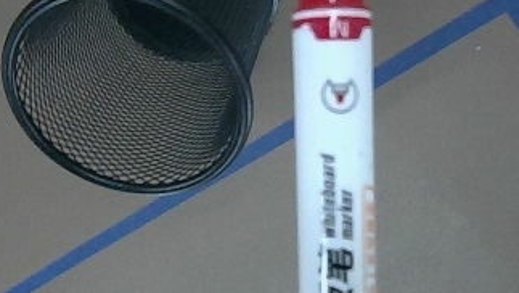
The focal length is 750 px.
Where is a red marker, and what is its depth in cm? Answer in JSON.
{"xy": [331, 37], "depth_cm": 12.9}
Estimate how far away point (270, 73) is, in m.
0.373
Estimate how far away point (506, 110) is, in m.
0.365
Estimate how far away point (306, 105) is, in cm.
13.1
